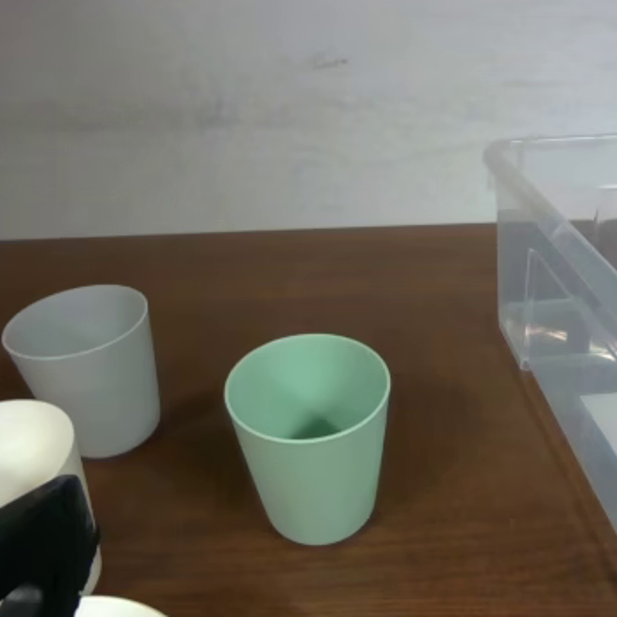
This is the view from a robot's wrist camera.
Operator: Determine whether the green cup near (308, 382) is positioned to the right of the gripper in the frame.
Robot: No.
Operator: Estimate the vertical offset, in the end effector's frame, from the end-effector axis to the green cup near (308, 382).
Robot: Down: 10.0 cm.
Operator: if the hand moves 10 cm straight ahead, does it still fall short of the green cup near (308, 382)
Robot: Yes.
